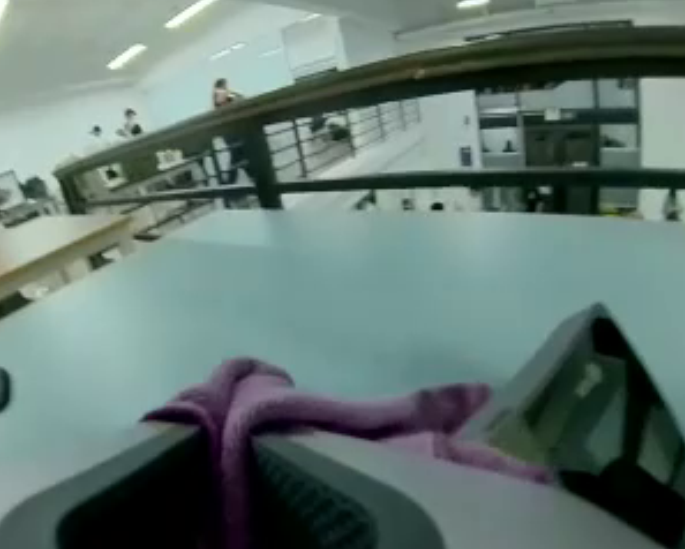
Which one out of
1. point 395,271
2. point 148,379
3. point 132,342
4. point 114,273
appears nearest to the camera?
point 148,379

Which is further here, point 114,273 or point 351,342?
point 114,273

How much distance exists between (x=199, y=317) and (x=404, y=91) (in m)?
0.549

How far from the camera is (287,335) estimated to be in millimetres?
374

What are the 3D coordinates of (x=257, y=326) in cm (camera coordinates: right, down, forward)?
(-9.6, 6.1, 39.3)

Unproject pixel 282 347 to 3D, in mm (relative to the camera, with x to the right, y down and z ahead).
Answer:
(-59, 76, 357)

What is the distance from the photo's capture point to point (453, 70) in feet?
1.881

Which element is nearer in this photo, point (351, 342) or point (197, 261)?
point (351, 342)

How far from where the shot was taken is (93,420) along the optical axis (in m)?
0.255

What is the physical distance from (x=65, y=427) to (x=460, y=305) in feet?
1.371

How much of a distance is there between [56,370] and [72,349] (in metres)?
0.043

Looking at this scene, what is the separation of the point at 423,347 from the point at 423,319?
44 millimetres

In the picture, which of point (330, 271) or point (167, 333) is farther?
point (330, 271)

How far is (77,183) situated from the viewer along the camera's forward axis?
153.1 centimetres

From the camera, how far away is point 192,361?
1.113 ft

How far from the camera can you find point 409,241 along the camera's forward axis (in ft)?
1.822

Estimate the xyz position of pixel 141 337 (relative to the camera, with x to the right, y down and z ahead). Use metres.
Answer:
(-0.242, 0.084, 0.378)

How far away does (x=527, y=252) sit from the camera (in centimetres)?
47.1

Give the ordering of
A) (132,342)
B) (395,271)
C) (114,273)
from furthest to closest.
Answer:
(114,273), (395,271), (132,342)

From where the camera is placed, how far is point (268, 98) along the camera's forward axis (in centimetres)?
75.0

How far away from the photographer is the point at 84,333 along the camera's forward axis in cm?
38.9

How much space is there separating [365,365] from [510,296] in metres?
0.185

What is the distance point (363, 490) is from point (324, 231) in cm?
57.6
